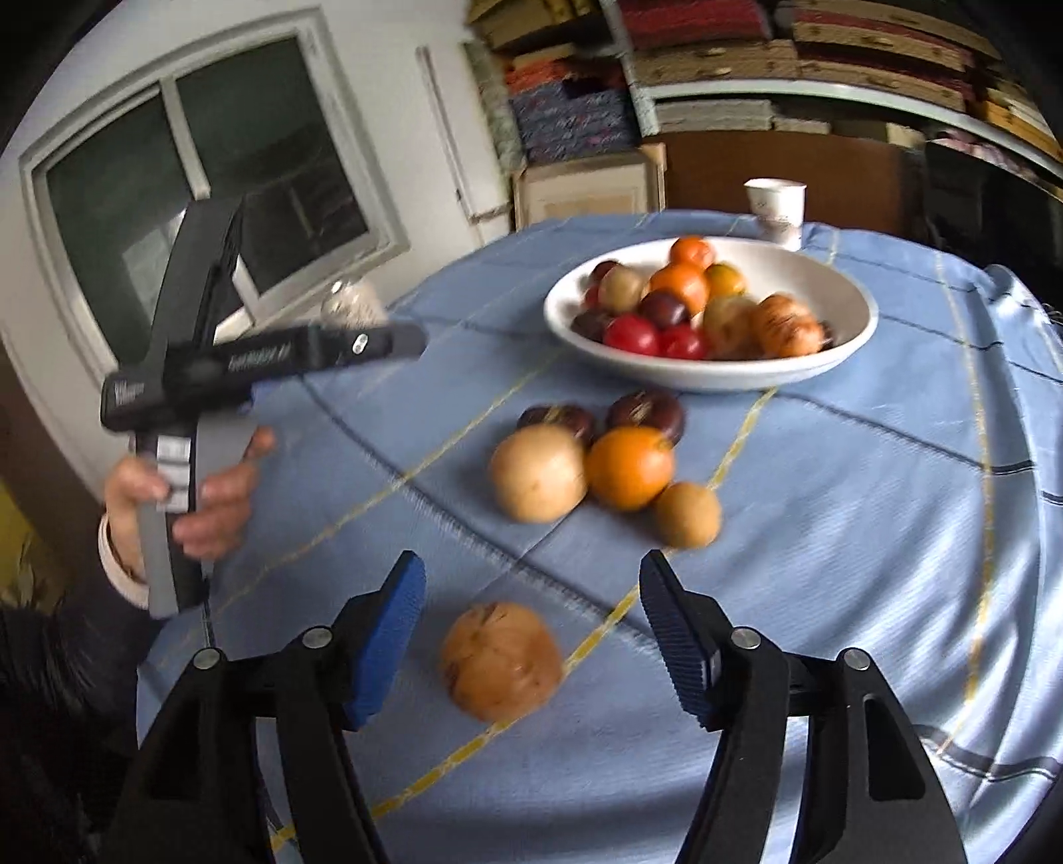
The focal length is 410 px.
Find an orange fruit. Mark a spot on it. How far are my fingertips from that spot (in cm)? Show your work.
Where the fingertips would meet: at (537, 566), depth: about 12.9 cm
Orange fruit: at (632, 460), depth: about 16.4 cm
Ahead = object depth - fingertip depth = 16.4 - 12.9 = 3.5 cm
Right of the fingertips: about 3.9 cm
Down from the fingertips: about -3.4 cm
Distance = sqrt(ahead^2 + right^2 + down^2) = sqrt(3.5^2 + 3.9^2 + (-3.4)^2) = 6.2 cm
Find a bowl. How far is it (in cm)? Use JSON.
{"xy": [832, 295], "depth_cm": 24.8}
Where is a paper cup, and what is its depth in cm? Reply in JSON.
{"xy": [776, 202], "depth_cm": 34.0}
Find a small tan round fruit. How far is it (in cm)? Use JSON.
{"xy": [688, 514], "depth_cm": 15.3}
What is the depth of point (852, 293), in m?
0.23
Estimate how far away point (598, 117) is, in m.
1.14
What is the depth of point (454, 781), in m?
0.11
